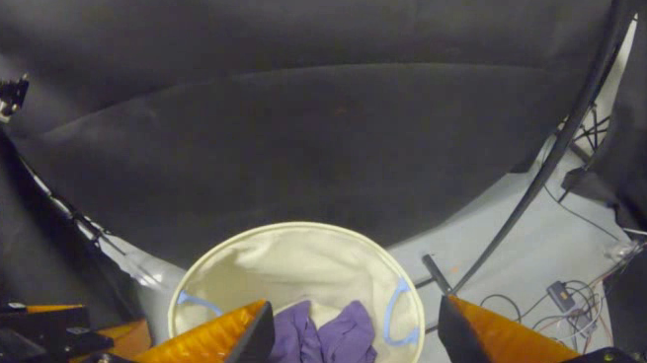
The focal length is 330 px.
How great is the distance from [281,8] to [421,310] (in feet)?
1.67

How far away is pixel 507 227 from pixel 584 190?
95.8cm

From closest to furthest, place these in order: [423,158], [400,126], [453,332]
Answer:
[453,332] → [400,126] → [423,158]

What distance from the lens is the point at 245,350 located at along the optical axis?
0.342 feet

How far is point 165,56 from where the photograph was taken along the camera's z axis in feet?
1.28

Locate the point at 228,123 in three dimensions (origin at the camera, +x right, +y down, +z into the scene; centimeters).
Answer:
(-15.4, -10.4, 48.7)

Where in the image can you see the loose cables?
[568,301]

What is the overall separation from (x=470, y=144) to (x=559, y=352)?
62.6cm

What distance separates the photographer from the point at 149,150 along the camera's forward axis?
1.593 ft

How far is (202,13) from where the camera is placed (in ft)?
1.17

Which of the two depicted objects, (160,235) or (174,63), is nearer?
(174,63)

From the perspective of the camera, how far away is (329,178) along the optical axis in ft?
2.03

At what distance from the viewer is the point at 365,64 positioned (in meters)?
0.45

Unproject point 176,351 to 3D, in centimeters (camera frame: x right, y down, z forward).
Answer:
(-5.7, 7.2, 9.4)

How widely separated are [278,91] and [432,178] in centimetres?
41.3

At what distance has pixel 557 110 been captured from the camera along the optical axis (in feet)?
2.00

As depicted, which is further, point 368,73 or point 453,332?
point 368,73

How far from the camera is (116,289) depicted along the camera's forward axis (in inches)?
26.80
